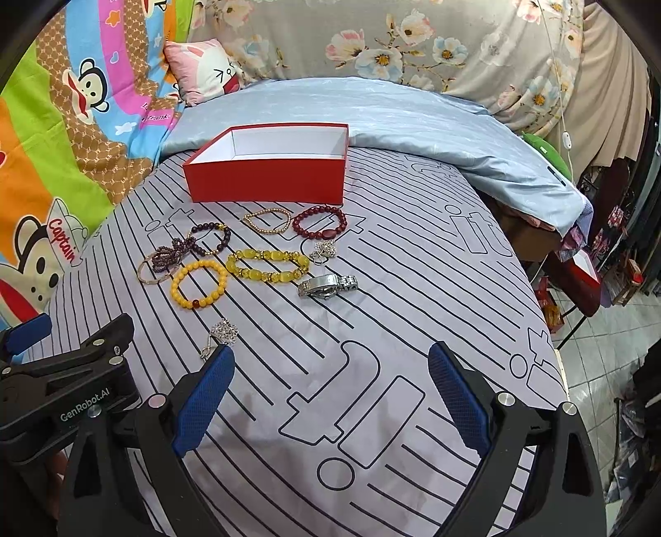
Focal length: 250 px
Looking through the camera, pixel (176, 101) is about 58.2 cm away.
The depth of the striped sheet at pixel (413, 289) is 24.4 cm.
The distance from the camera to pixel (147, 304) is 22.0 cm.
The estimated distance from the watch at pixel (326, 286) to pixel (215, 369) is 14.4 cm.
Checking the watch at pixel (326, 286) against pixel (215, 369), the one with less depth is pixel (215, 369).
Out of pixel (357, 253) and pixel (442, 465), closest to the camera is pixel (442, 465).
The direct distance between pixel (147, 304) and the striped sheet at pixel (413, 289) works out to 27.8 cm.
